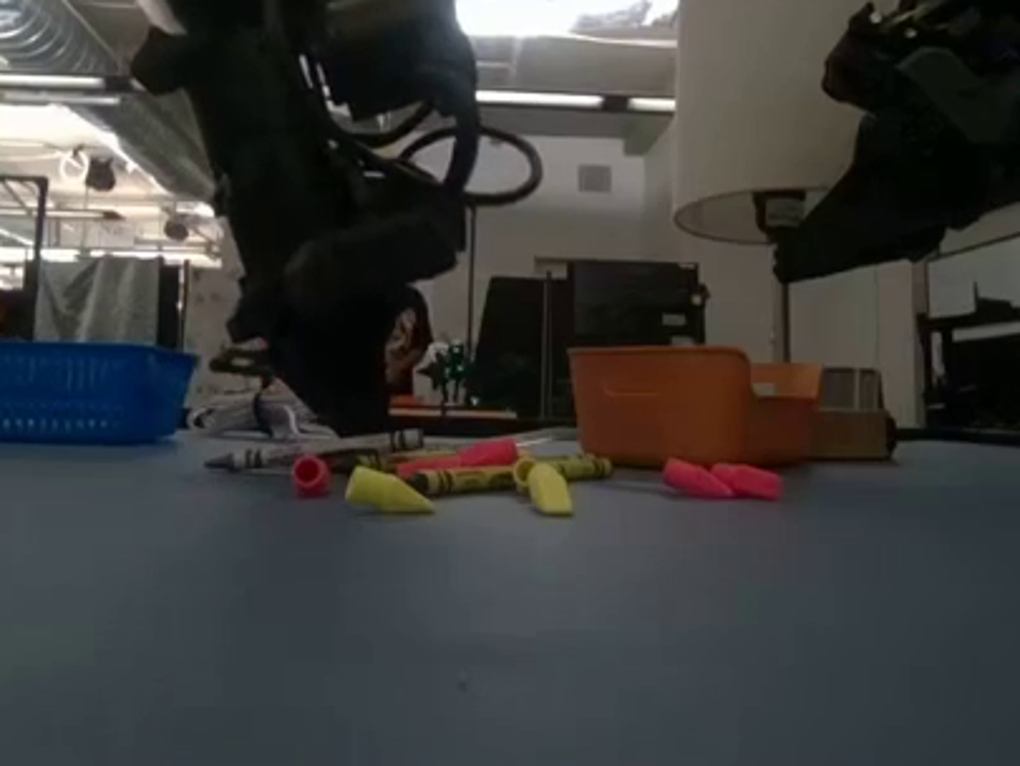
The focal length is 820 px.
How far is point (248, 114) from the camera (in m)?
0.361
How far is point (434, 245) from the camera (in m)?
0.317
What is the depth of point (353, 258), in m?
0.302
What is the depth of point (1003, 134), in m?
0.330
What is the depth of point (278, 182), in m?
0.362
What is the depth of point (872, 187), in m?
0.404
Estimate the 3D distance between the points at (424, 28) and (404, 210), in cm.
8.2
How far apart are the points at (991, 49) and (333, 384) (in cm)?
35.7
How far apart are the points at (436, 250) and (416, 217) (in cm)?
1.5
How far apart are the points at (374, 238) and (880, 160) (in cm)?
25.9
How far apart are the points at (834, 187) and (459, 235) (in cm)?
18.8
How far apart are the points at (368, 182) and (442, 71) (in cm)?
6.1
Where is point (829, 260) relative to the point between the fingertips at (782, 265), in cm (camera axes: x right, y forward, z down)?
2.9, 0.7, -0.3
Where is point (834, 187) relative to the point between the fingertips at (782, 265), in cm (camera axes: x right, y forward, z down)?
1.4, -3.1, -3.7
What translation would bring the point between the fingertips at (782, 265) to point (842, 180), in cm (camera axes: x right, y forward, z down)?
1.7, -3.3, -4.0
